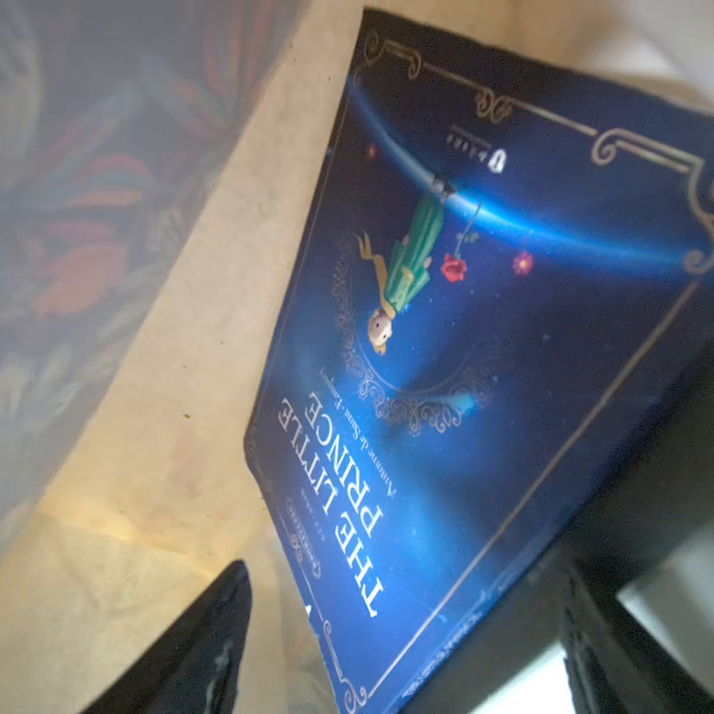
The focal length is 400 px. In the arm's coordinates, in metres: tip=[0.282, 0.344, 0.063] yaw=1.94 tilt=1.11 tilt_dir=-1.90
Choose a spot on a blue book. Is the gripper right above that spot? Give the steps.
Blue book: at (550, 226)
Going straight down, the gripper lands at: (449, 570)
Gap right in the image ≈ 0.034 m
Gap up in the image ≈ 0.072 m
Image right, in the arm's axes = (cos(yaw), sin(yaw)) = (cos(1.94), sin(1.94)) = (-0.361, 0.933)
Image up, in the arm's axes = (-sin(yaw), cos(yaw)) = (-0.933, -0.361)
Move = gap right · image right + gap up · image up = 0.034 · (-0.361, 0.933) + 0.072 · (-0.933, -0.361) = (-0.079, 0.006) m
Target = tip + move = (0.282, 0.344) + (-0.079, 0.006) = (0.203, 0.350) m
Distance to move = √((-0.079)² + 0.006²) = 0.079 m
Lined up (within 0.02 m)? 0.079 ≥ 0.02, so no
